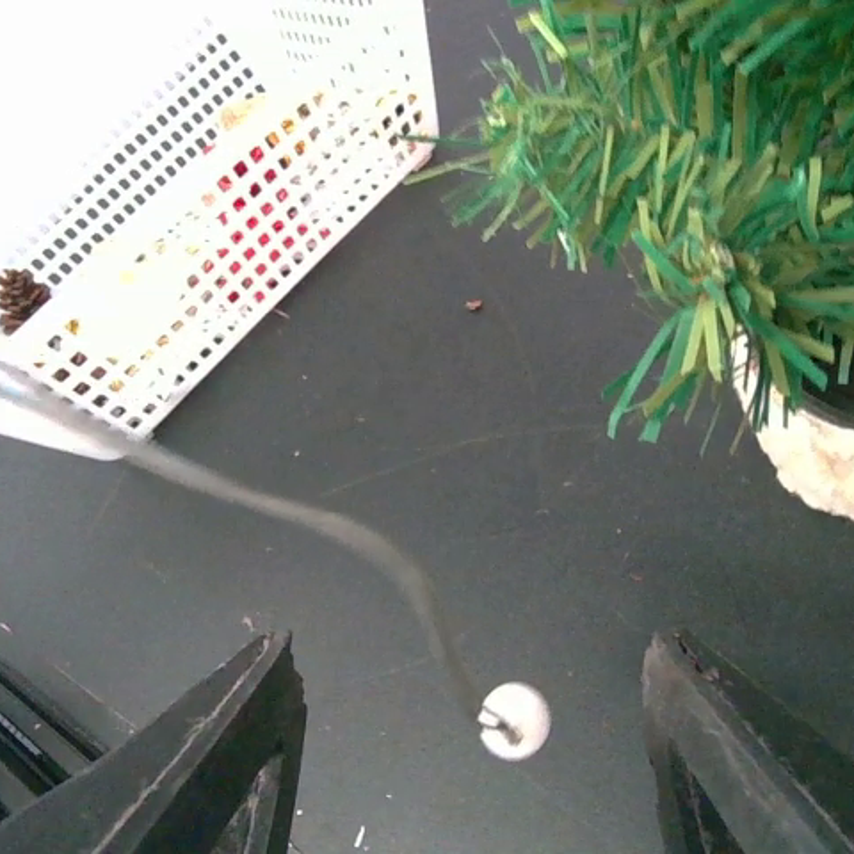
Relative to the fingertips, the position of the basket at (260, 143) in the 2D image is higher.
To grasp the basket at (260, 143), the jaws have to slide left.
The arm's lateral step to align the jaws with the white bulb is 0.016 meters to the right.
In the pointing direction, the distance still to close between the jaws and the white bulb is 0.101 meters.
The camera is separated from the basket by 0.317 meters.
